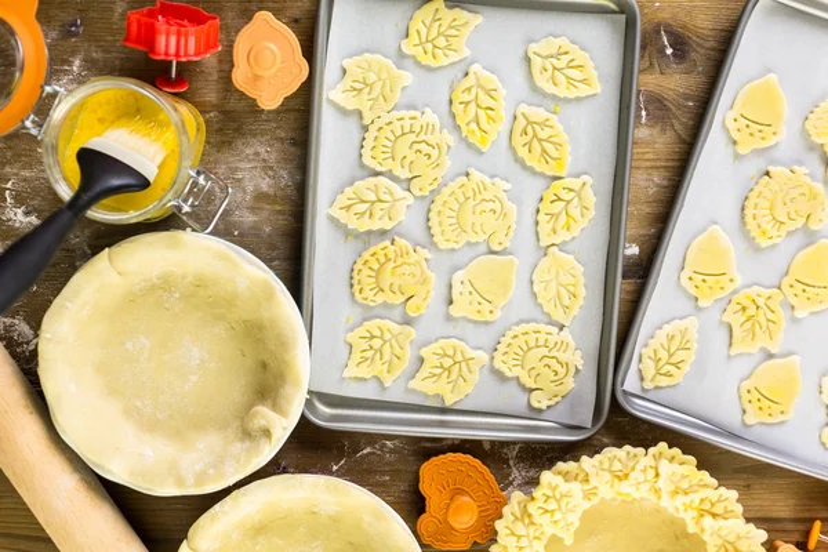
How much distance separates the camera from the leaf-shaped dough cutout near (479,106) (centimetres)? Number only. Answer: 92.9
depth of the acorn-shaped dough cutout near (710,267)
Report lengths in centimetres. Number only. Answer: 94.4
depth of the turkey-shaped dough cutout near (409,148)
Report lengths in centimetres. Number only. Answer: 92.7
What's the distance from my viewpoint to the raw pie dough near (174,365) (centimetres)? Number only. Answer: 89.9
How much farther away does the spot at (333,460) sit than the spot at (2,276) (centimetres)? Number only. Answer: 17.9
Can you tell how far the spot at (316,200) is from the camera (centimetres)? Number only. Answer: 92.4
